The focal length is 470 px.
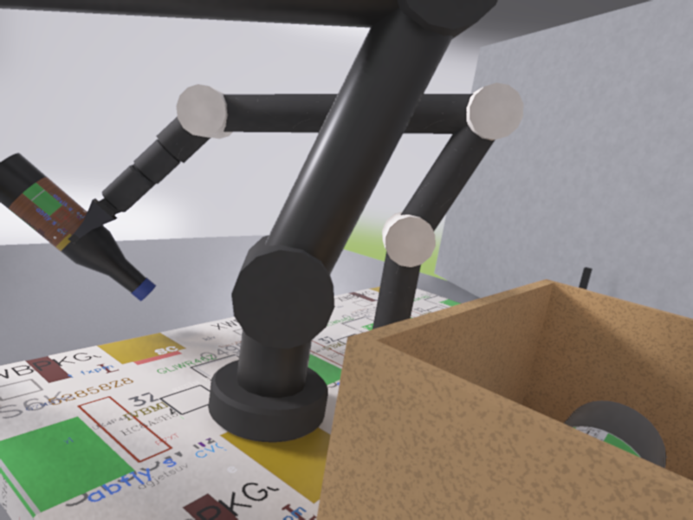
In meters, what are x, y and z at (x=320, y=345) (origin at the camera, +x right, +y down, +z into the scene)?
(-0.040, 0.129, 0.712)

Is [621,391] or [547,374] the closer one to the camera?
[621,391]

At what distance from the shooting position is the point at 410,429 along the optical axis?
0.874 ft

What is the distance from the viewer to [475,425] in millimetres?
241

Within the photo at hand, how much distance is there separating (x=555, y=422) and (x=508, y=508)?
4.9cm

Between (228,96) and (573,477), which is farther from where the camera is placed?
(228,96)

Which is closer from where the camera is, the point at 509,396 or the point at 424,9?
the point at 424,9

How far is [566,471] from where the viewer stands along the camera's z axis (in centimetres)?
21.4

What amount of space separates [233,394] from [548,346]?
1.267 feet

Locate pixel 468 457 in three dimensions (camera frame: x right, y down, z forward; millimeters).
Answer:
(63, 102, 245)

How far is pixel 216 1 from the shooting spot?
1.266 ft

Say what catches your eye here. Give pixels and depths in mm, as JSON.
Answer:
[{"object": "bottle", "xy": [63, 222], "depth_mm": 587}]

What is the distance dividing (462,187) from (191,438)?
0.410m

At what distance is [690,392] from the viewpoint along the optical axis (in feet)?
1.644

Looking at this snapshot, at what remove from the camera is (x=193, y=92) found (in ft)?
1.912

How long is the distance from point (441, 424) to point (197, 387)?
361 mm

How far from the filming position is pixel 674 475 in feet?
0.646

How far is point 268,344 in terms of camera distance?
44.2 cm
